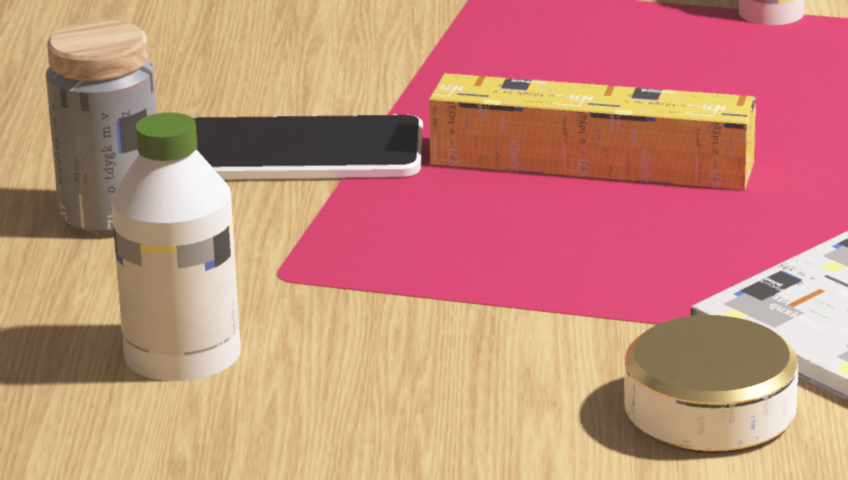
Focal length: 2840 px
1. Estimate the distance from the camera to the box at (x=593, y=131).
About 164 cm
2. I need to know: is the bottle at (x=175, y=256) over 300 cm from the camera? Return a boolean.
False
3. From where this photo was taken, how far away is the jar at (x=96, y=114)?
About 157 cm
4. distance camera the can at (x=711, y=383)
About 138 cm
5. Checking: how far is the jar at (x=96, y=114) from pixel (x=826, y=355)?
About 43 cm
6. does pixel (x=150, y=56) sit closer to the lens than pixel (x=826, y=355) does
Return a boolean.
False
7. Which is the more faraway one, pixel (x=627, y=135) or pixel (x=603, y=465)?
Pixel (x=627, y=135)
